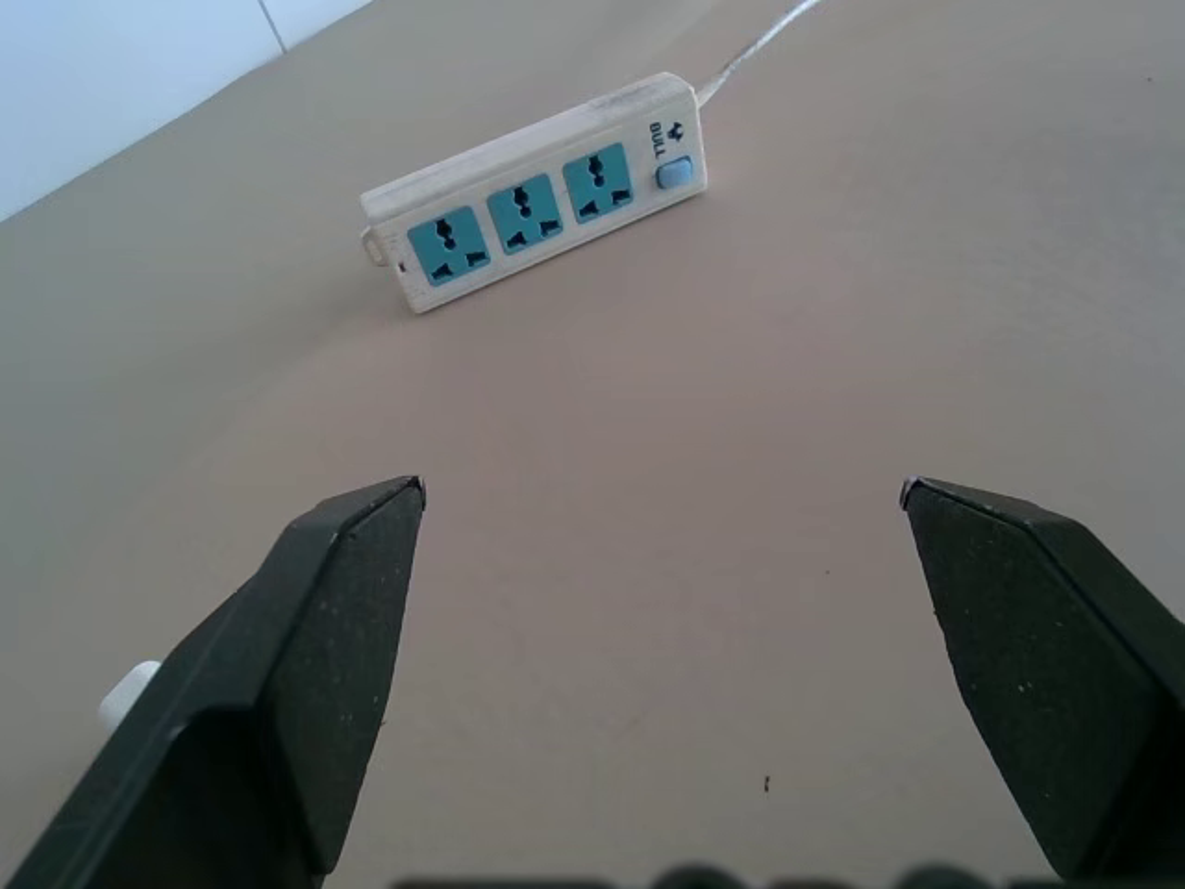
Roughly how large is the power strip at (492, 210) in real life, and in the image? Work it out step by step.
Real size ≈ 17.3 cm
Edges: (375, 260), (699, 123)
Size in the image = √((699 − 375)² + (260 − 123)²) = 352 px
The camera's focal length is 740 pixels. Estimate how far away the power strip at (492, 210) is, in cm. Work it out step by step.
Distance = focal length × real size / size in the image = 740 × 17.3 / 352 = 36.4 cm
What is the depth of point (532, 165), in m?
0.342
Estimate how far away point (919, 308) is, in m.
0.309
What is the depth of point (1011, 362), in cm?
28.2
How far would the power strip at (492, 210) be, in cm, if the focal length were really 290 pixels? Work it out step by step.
Distance = focal length × real size / size in the image = 290 × 17.3 / 352 = 14.3 cm
